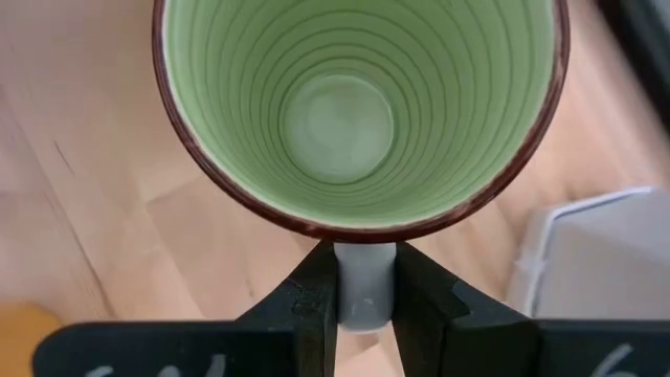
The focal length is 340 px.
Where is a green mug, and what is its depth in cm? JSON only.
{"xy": [361, 109], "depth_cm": 14.7}
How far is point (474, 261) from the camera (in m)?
0.228
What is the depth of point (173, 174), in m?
0.221
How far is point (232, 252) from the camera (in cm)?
22.0
